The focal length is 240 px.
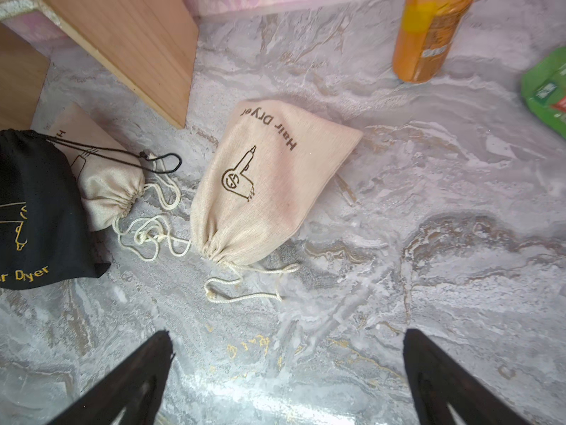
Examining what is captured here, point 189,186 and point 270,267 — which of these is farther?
point 189,186

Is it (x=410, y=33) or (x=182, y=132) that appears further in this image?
(x=182, y=132)

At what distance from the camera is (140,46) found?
32.0 centimetres

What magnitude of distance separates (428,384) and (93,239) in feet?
1.610

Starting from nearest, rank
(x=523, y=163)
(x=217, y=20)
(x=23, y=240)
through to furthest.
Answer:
1. (x=523, y=163)
2. (x=23, y=240)
3. (x=217, y=20)

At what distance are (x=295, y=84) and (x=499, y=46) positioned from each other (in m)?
0.280

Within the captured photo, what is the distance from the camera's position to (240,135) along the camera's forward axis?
0.971ft

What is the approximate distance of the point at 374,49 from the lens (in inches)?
14.12

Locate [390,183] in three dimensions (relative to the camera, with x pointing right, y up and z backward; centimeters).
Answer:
(14.1, 3.6, -31.2)

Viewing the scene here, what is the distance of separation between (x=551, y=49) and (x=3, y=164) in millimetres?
711

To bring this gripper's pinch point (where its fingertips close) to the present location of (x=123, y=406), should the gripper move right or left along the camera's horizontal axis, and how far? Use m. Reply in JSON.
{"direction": "left", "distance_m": 0.048}

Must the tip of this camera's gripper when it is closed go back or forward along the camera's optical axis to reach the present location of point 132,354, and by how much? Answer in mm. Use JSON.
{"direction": "back", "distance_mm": 17}

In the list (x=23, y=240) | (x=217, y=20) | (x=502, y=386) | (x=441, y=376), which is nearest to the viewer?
(x=441, y=376)

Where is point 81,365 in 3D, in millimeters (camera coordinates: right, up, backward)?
(-302, -213, -360)

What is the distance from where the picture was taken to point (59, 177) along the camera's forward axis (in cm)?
31.9

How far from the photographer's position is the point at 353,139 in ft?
0.908

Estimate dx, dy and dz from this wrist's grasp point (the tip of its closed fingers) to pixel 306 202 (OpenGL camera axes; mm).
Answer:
(28, 60, -185)

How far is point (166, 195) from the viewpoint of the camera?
390 millimetres

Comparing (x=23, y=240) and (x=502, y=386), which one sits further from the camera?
(x=23, y=240)

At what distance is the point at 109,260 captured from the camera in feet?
1.272

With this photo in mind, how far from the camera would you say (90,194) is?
354 millimetres

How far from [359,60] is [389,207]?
21.9cm

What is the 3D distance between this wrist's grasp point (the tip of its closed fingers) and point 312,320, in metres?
0.219

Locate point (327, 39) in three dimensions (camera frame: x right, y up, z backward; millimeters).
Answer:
(72, 263, -383)

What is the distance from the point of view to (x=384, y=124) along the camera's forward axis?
1.084 ft

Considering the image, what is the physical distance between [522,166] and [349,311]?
0.260m

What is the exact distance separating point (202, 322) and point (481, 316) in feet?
1.104
